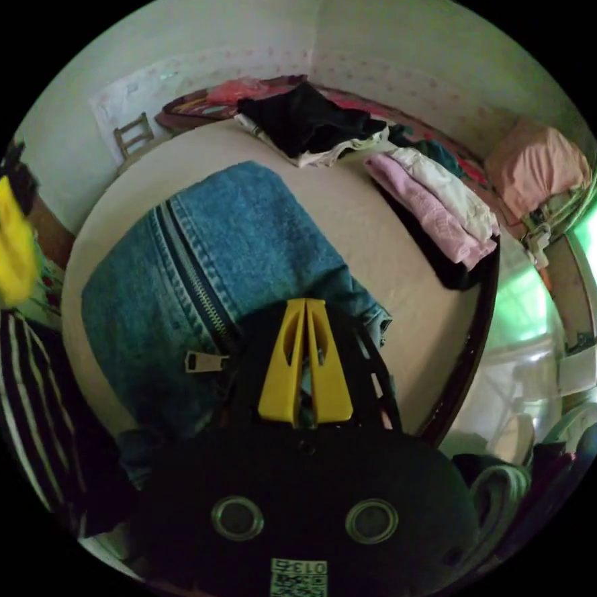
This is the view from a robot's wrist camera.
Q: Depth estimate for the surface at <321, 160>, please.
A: approx. 0.368 meters
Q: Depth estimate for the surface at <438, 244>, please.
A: approx. 0.278 meters
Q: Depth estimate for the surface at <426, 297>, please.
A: approx. 0.266 meters
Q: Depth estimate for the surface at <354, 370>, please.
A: approx. 0.073 meters
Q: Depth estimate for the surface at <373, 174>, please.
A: approx. 0.344 meters
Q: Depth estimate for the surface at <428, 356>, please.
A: approx. 0.231 meters
